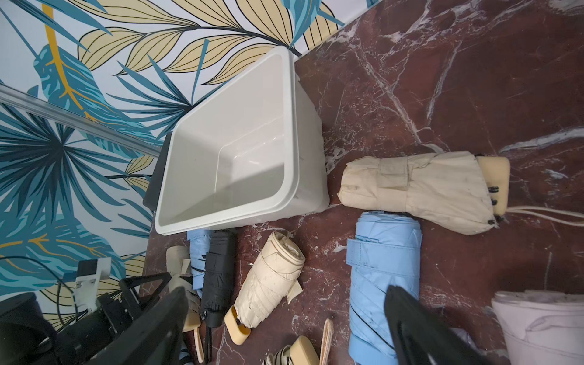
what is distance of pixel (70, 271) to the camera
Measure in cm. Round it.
57 centimetres

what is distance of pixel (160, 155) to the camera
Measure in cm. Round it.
65 centimetres

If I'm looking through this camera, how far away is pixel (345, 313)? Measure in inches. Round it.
11 inches

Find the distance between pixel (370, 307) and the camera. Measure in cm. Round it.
23 centimetres

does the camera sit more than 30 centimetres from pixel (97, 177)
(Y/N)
Y

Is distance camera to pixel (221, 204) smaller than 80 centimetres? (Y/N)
Y

